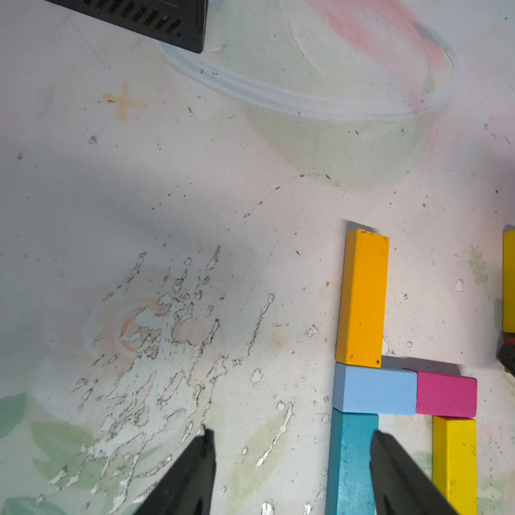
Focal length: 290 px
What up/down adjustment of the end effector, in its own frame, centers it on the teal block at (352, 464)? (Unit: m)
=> 0.104 m down
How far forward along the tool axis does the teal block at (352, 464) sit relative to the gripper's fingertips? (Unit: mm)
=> around 52 mm
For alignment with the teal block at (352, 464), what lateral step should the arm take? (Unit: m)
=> 0.038 m to the right
